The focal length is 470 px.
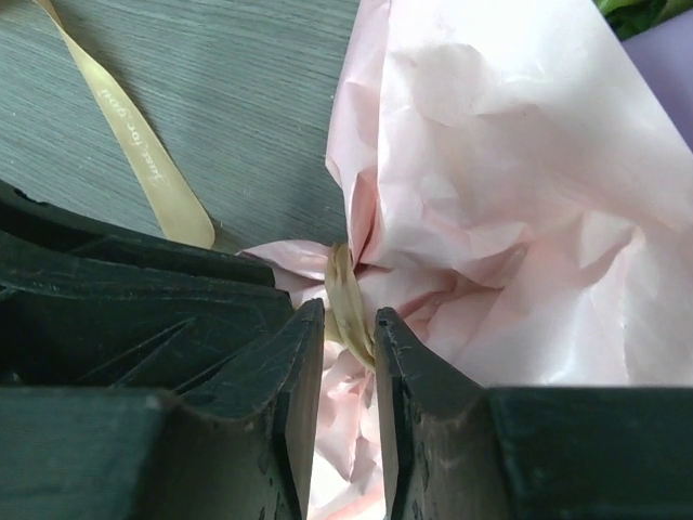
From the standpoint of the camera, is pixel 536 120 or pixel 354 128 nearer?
pixel 536 120

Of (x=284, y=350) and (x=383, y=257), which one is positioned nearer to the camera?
(x=284, y=350)

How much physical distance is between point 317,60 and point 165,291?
13.1 cm

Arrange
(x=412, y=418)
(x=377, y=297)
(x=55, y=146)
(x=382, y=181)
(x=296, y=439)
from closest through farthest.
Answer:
(x=412, y=418), (x=296, y=439), (x=382, y=181), (x=377, y=297), (x=55, y=146)

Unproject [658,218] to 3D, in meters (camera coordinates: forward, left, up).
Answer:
(0.108, -0.074, 0.010)

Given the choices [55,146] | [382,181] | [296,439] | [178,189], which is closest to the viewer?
[296,439]

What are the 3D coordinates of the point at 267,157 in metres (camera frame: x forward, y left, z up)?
(0.227, 0.038, 0.049)

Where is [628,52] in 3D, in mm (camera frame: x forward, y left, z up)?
(111, -68, 50)

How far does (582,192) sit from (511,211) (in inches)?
0.73

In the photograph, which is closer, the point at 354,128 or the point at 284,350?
the point at 284,350

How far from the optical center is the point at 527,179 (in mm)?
123

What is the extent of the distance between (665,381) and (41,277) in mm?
144

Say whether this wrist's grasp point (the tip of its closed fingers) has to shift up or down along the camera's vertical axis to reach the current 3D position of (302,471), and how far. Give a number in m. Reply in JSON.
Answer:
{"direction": "down", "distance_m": 0.029}

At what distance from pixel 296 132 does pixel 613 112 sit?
0.14 meters

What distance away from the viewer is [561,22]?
106mm

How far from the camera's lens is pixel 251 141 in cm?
22.9

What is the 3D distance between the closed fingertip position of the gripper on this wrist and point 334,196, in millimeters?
80

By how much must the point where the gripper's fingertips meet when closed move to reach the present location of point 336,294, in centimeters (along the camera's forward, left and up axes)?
(1.2, 0.4, 0.6)

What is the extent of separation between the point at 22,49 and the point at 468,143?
0.990 ft

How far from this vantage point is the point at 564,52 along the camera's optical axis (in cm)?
10.7

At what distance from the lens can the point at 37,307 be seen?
0.361 ft

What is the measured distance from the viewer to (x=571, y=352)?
0.12 metres

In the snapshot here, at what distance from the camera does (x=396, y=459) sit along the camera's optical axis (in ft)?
0.26

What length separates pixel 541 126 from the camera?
4.50 inches

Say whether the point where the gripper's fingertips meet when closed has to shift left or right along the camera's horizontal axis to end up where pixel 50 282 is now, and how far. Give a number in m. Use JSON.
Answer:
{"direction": "left", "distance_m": 0.066}

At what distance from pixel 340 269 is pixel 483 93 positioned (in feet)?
0.24

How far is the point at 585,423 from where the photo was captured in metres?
0.03
